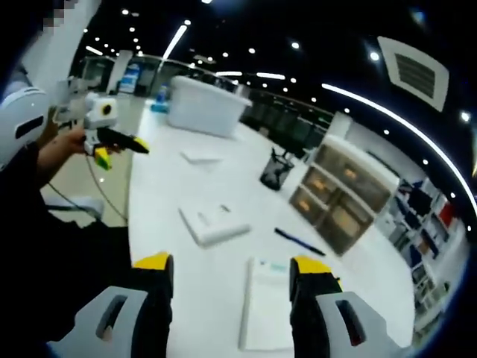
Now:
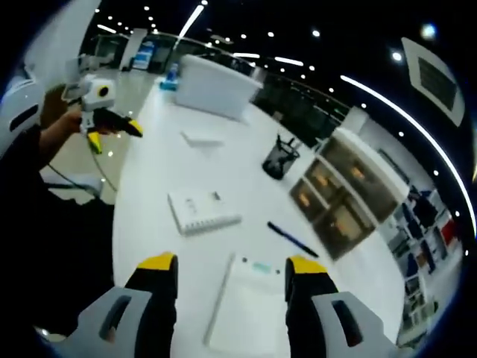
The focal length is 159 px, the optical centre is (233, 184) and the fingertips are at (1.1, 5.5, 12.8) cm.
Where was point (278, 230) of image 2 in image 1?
[285, 235]
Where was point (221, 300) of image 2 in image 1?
[249, 303]
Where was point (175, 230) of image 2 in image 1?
[192, 242]
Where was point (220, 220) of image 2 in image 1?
[232, 230]
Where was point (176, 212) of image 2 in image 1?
[190, 225]
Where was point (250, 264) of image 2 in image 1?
[267, 267]
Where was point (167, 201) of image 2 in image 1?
[179, 215]
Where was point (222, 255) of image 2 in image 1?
[240, 261]
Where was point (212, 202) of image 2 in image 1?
[222, 214]
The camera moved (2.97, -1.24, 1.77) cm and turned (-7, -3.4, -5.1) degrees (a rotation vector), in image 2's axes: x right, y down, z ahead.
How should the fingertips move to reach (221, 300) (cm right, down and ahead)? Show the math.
Same point in image 1: (249, 303)
Lens distortion: too large to triangulate
Estimated depth ~ 14.8 cm
Right of the camera ~ -1.4 cm
Down from the camera ~ 13.5 cm
From the fingertips = (right, down, depth) - fingertips = (-1.4, 13.5, 14.8) - (1.1, 5.5, 12.8) = (-2.5, 8.0, 2.0) cm
Would the fingertips close on that exact spot? no
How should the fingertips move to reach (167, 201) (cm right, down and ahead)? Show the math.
Same point in image 1: (179, 215)
Lens distortion: too large to triangulate
Estimated depth ~ 24.0 cm
Right of the camera ~ -10.8 cm
Down from the camera ~ 2.7 cm
From the fingertips = (right, down, depth) - fingertips = (-10.8, 2.7, 24.0) - (1.1, 5.5, 12.8) = (-11.9, -2.8, 11.2) cm
Would the fingertips close on that exact spot? no
